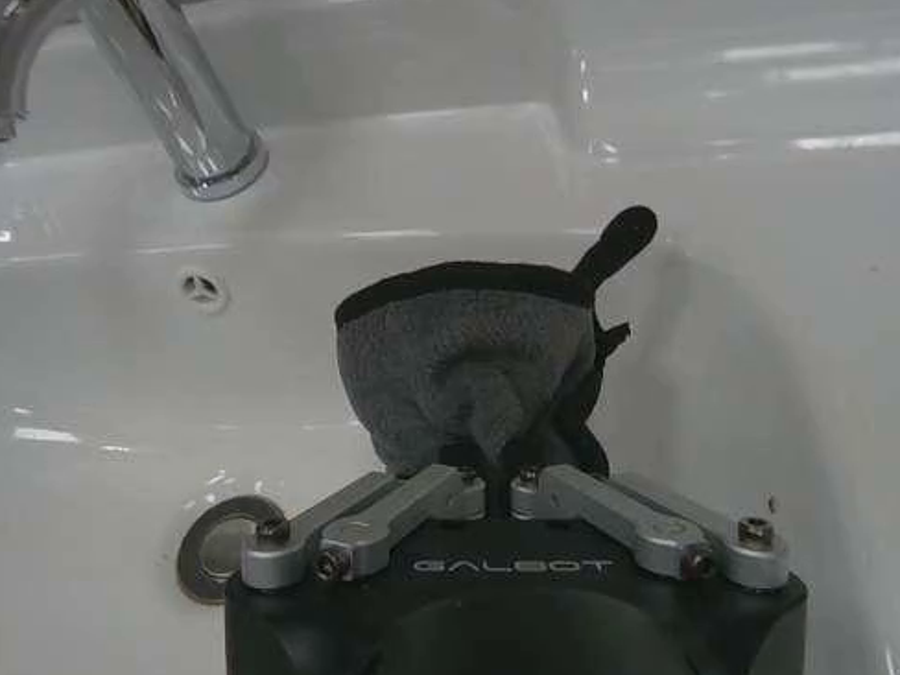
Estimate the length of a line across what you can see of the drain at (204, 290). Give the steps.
Physical size ≈ 2.8 cm
Edge pixels: (178, 273), (226, 305)
Apparent size = sqrt((226 - 178)^2 + (305 - 273)^2) = 58 px
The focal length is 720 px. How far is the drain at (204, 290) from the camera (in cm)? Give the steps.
Distance from the camera = focal length * physical size / apparent size = 720 * 2.8 / 58 = 34.8 cm
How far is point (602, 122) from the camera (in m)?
0.338
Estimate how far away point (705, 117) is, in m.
0.318
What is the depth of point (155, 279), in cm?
36.9
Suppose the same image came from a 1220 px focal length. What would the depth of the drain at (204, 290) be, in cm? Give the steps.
Distance from the camera = focal length * physical size / apparent size = 1220 * 2.8 / 58 = 58.9 cm
